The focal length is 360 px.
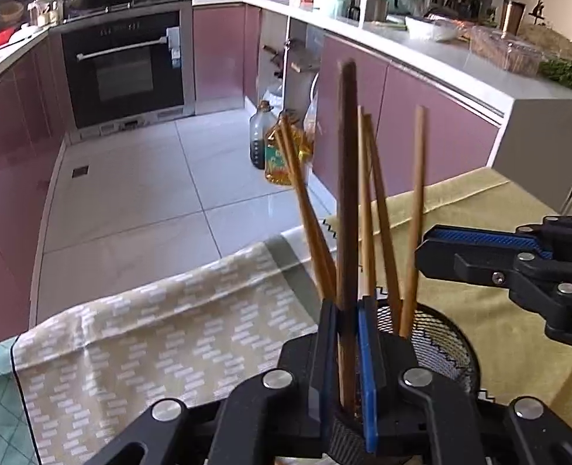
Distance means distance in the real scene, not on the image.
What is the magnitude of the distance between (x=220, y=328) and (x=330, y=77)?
3.859ft

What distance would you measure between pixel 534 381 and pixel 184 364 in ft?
0.991

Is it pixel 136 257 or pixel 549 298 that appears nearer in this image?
pixel 549 298

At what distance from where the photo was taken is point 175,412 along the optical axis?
7.2cm

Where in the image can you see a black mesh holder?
(445, 358)

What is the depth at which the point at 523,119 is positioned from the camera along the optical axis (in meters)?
0.608

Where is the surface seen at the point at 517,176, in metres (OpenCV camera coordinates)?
(0.555, -0.134, 0.734)

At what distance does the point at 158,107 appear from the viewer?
85.48 inches

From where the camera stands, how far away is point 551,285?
10.2cm

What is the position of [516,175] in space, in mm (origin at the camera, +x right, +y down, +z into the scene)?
(549, -135, 731)

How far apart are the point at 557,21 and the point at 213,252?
5.324 meters

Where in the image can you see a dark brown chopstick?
(347, 189)

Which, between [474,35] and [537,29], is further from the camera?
[537,29]

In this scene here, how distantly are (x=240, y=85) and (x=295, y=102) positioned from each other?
80.6 centimetres

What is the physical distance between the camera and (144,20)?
1.753 meters

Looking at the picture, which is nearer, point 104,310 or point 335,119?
point 104,310

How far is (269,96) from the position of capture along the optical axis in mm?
1893

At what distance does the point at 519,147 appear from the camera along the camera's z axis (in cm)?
66.4

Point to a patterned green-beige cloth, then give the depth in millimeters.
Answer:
(138, 352), 272 millimeters

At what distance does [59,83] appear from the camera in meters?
1.731
